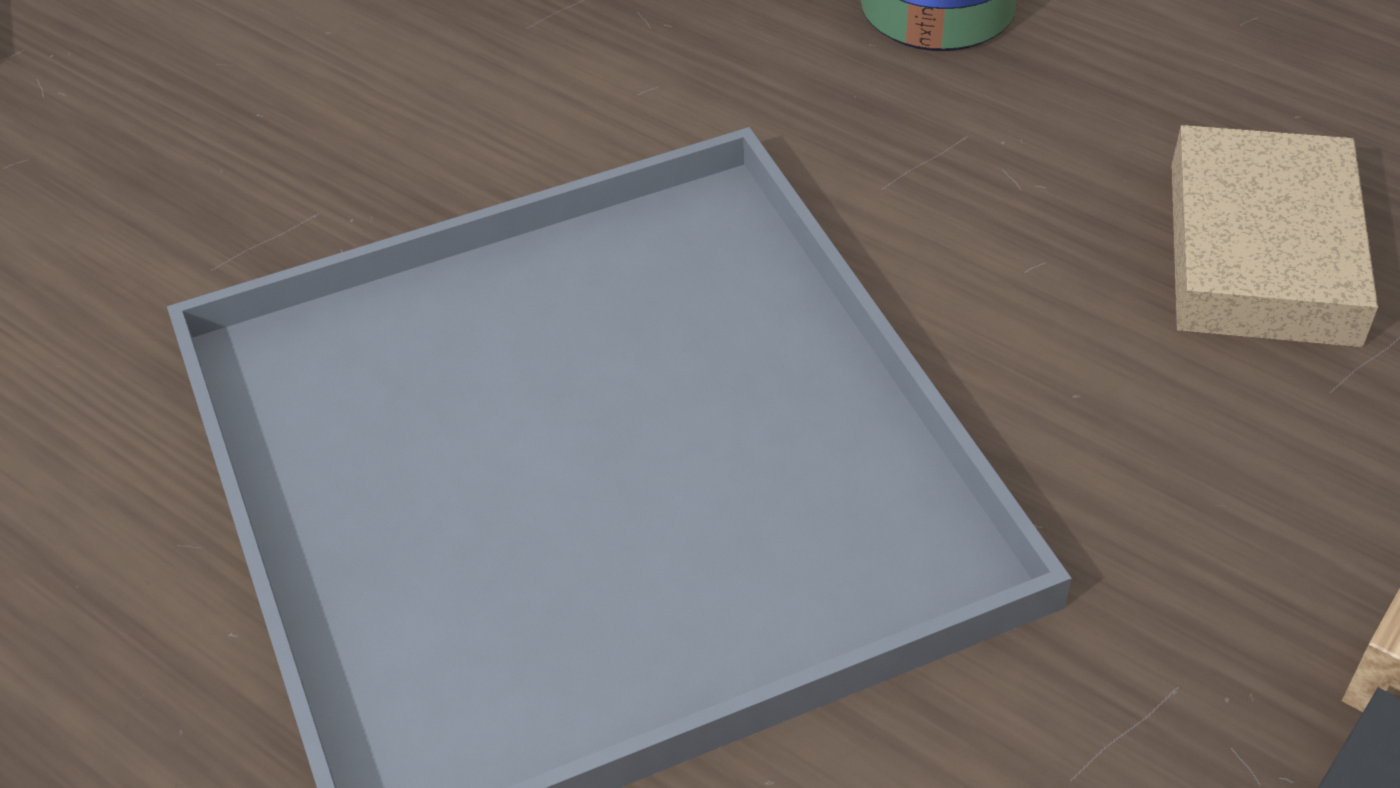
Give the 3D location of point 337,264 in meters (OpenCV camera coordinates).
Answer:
(-0.168, -0.060, 0.783)

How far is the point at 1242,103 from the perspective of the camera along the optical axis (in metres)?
0.87

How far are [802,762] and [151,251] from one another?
417 mm

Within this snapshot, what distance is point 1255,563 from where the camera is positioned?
67.8cm

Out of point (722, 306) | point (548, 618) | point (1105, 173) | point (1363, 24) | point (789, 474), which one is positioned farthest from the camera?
point (1363, 24)

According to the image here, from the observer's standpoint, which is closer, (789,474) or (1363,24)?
(789,474)

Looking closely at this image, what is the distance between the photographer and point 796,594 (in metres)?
0.67

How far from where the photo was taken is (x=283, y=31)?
93.7 cm

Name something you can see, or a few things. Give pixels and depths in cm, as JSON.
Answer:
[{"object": "box", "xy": [1271, 237], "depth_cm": 76.3}]

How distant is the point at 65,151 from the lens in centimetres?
87.4

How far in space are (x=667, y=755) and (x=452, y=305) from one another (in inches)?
10.32

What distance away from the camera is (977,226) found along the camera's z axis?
814mm

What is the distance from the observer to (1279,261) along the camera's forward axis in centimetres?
75.3

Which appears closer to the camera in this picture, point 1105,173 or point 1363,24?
point 1105,173

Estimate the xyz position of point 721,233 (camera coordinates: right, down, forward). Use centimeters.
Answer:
(1.0, -7.7, 81.2)

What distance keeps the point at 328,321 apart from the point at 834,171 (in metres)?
0.26

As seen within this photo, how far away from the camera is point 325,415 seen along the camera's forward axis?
0.74 metres

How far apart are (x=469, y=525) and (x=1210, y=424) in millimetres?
320
